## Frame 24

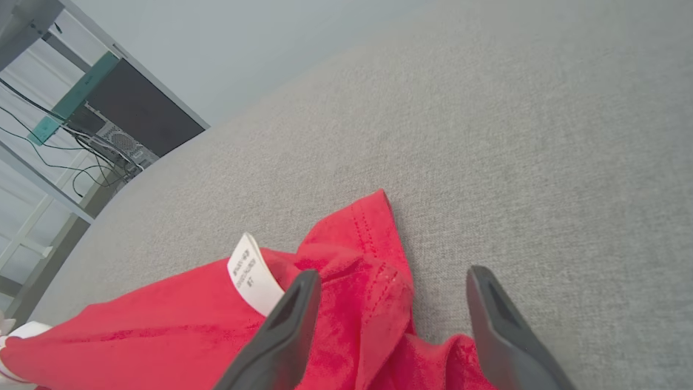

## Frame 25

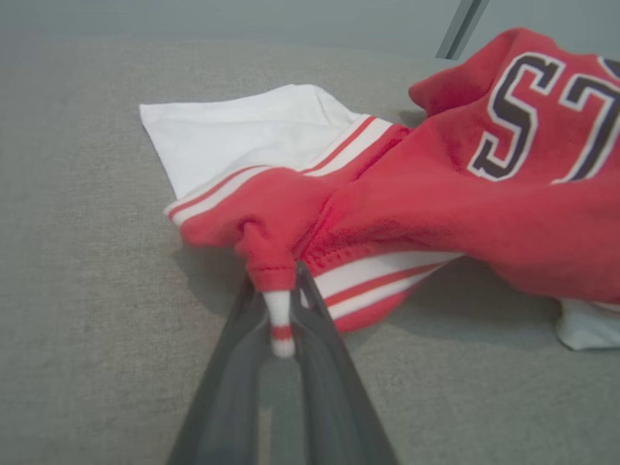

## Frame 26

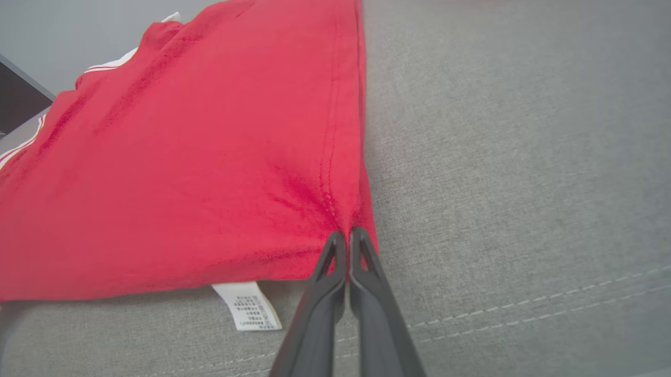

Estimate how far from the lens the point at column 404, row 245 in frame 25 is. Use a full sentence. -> The distance between the camera and the point at column 404, row 245 in frame 25 comes out to 10.8 cm.
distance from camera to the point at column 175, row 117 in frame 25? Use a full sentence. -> In camera coordinates, the point at column 175, row 117 in frame 25 has a depth of 18.5 cm.
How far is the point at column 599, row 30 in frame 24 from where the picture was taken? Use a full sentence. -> The distance between the lens and the point at column 599, row 30 in frame 24 is 18.0 cm.
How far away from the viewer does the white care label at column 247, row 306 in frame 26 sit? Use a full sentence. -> The distance from the camera to the white care label at column 247, row 306 in frame 26 is 13.2 cm.
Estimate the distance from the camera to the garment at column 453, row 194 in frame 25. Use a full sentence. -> The scene depth at the garment at column 453, row 194 in frame 25 is 10.7 cm.
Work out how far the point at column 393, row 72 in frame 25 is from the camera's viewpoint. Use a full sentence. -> The point at column 393, row 72 in frame 25 is at a depth of 31.0 cm.
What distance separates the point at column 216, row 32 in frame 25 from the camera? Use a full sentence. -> The point at column 216, row 32 in frame 25 sits 56.5 cm from the camera.
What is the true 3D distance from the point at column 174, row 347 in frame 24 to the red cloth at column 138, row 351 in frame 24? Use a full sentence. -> The point at column 174, row 347 in frame 24 and the red cloth at column 138, row 351 in frame 24 sit about 2.5 cm from each other.
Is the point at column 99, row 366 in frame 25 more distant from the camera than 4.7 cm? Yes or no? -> yes
